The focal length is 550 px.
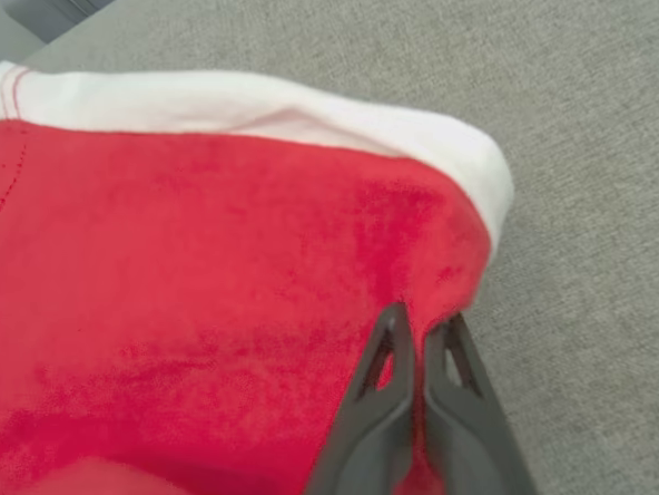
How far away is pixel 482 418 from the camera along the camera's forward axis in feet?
0.247

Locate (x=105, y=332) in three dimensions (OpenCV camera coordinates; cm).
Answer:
(-7.1, 2.8, 18.3)

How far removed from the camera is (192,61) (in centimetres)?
22.3

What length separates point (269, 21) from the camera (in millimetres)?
215

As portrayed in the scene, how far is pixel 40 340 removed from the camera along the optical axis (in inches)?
7.61

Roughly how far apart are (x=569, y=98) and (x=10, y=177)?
208 millimetres

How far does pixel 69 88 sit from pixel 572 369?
0.681 ft

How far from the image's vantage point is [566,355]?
0.134 m

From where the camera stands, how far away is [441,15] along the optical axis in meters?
0.185

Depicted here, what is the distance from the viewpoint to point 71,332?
190mm

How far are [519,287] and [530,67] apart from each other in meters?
0.070

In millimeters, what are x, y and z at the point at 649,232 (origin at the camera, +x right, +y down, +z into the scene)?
(84, -4, 135)

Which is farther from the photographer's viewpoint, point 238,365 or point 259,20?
point 259,20

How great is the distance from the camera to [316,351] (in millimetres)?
153

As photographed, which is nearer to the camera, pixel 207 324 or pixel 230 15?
pixel 207 324

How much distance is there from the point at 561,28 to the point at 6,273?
0.210 m

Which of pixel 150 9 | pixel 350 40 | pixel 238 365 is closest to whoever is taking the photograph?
pixel 238 365
